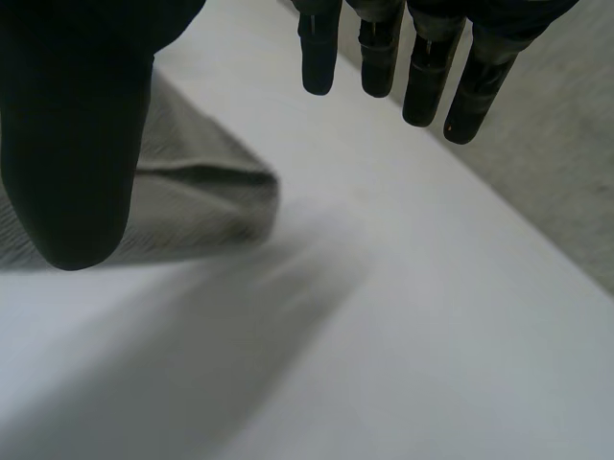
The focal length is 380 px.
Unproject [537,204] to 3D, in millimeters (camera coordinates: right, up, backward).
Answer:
(386, 37, -619)

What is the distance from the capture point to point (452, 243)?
51.0 centimetres

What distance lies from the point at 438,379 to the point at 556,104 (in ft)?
1.488

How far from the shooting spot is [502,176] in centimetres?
63.5

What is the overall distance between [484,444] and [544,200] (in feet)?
1.373

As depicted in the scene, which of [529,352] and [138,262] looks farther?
[529,352]

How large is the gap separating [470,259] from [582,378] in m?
0.195

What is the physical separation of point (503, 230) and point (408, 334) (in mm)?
295

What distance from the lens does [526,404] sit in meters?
0.405

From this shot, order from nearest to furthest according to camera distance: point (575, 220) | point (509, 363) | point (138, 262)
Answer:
point (138, 262) → point (509, 363) → point (575, 220)

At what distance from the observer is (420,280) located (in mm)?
447

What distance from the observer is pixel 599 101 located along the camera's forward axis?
0.533 m

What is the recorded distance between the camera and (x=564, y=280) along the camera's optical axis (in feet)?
1.888

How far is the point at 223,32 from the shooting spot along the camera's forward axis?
1.929ft

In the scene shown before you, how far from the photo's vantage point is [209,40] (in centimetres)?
55.5

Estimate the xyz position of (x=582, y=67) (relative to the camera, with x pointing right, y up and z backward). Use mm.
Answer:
(395, 226, -530)

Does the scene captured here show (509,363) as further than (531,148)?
No

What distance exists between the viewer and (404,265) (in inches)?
17.68

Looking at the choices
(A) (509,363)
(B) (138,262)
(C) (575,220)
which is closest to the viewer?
(B) (138,262)

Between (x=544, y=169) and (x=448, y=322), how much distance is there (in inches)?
13.45

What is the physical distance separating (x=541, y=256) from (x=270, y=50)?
54.2cm

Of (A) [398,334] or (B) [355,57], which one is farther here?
(B) [355,57]

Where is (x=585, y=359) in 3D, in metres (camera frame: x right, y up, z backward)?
(0.367, -0.173, -0.487)
